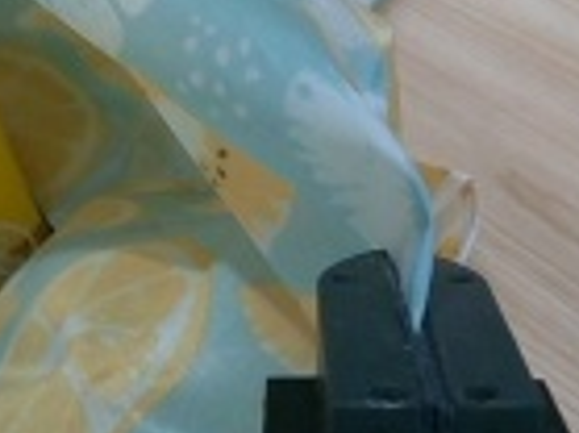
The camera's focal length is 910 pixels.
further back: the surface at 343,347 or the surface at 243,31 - The surface at 243,31
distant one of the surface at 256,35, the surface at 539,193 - The surface at 539,193
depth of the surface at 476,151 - 235 mm
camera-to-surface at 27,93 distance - 172 mm
